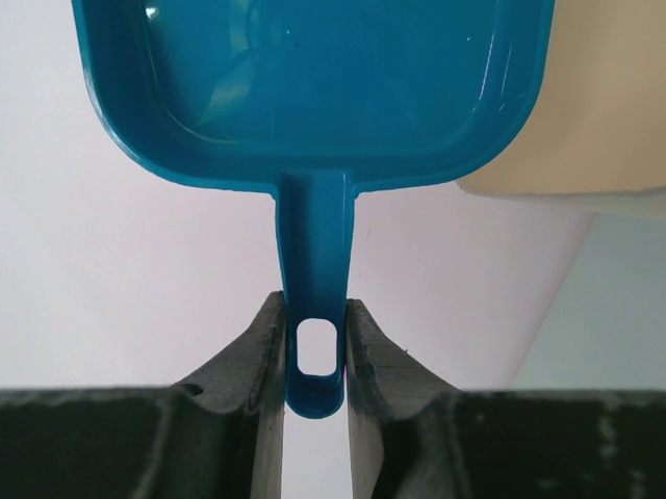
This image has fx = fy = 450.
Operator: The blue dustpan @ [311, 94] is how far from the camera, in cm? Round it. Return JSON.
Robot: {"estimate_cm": 13}
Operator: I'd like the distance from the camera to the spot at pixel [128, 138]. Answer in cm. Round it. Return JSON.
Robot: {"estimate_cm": 11}
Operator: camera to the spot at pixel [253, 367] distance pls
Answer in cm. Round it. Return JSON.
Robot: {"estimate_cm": 8}
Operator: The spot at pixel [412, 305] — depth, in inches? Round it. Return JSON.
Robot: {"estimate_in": 20}
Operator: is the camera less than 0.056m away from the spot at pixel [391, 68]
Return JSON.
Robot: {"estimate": false}
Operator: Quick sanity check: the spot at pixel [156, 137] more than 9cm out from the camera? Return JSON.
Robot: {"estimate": true}
